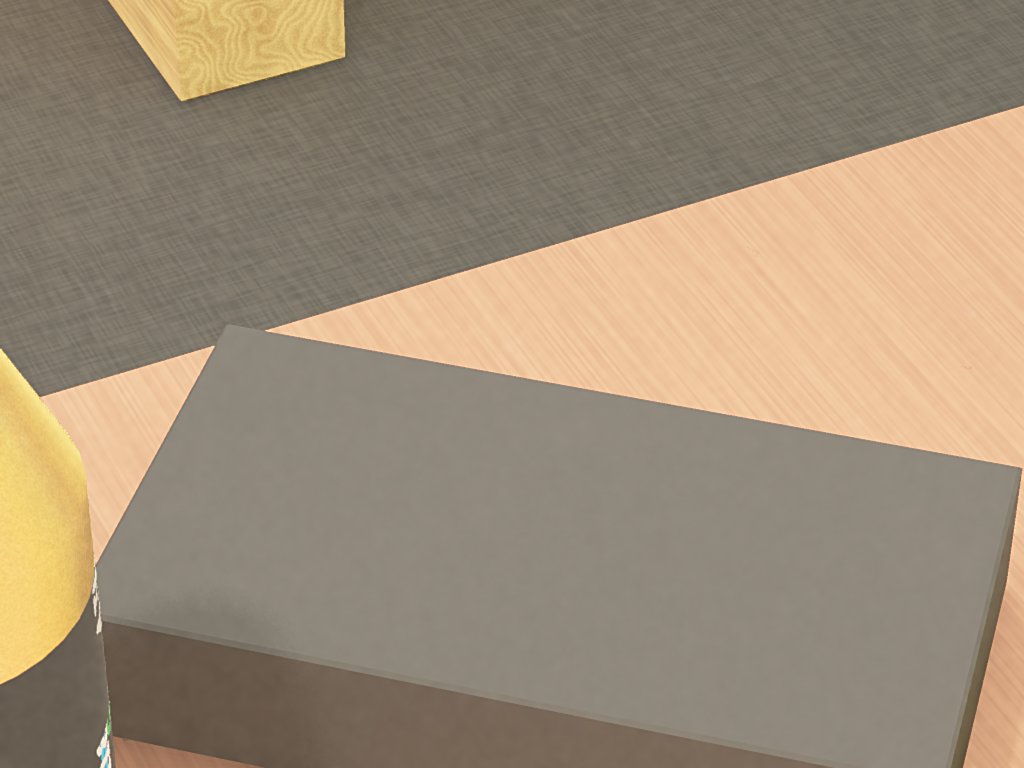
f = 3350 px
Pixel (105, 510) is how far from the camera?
0.673 metres.
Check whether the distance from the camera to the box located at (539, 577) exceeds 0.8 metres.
Nope.
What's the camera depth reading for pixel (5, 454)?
0.483 metres.
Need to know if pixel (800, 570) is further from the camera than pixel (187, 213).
Nope.
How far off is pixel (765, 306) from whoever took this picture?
0.724 metres.
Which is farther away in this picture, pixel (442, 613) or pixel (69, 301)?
Pixel (69, 301).
